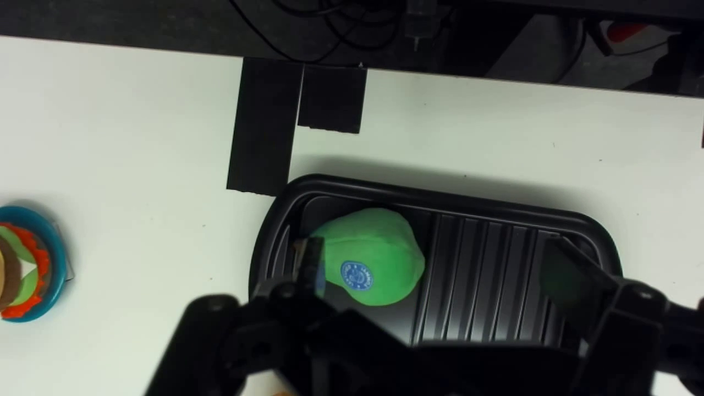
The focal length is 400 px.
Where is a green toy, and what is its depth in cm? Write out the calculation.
Location: (379, 249)
Edges: (355, 212), (387, 305)
Apparent size = √((387 - 355)² + (305 - 212)²) = 98 px
True size ≈ 6.7 cm
Distance from the camera = focal length × true size / apparent size = 400 × 6.7 / 98 = 27.3 cm
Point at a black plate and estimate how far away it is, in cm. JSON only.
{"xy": [468, 314], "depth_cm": 30.2}
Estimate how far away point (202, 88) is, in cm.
32.9
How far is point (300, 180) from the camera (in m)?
0.295
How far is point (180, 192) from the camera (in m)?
0.334
